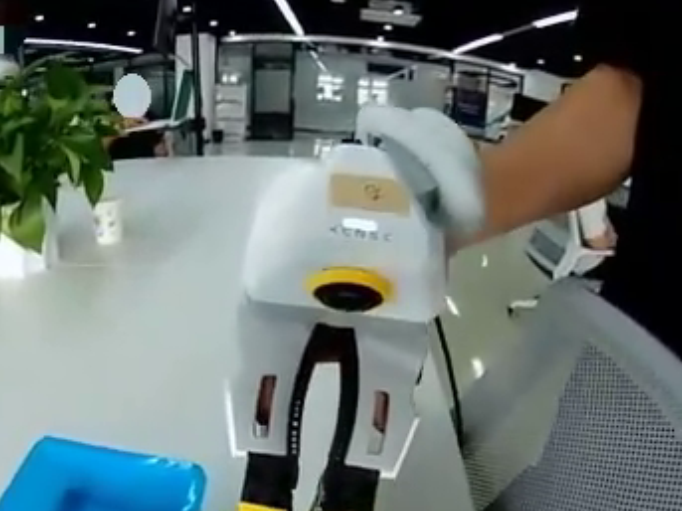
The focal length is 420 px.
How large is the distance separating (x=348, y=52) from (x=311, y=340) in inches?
245.71

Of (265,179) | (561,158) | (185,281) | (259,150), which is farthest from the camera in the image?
(259,150)

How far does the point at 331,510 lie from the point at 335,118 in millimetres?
6094

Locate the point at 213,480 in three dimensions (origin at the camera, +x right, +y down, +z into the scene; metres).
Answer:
(-0.089, 0.160, 0.259)

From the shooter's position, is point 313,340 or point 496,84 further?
point 496,84

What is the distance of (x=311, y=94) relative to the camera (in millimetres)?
5824

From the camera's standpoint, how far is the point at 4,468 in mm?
217

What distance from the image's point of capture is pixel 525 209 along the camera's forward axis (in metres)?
0.257

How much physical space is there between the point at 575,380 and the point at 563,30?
5773 millimetres

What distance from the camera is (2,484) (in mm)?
203

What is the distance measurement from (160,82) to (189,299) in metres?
5.729

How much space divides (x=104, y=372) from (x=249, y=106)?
6054 millimetres

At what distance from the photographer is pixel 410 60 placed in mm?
5668

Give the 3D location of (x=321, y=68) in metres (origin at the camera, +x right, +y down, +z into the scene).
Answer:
(-0.195, -2.743, 5.704)

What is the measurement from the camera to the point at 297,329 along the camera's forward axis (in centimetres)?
17.4

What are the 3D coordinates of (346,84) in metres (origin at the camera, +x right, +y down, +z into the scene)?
(0.160, -2.505, 5.784)

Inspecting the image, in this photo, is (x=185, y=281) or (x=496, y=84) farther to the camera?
(x=496, y=84)

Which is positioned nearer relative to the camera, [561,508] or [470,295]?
[561,508]

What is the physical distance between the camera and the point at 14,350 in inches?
14.07

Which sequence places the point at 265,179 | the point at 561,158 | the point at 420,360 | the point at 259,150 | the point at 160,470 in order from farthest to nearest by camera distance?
1. the point at 259,150
2. the point at 265,179
3. the point at 561,158
4. the point at 160,470
5. the point at 420,360

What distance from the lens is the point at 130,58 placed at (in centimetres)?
498.2

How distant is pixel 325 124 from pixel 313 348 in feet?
19.806

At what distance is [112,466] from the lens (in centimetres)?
20.6
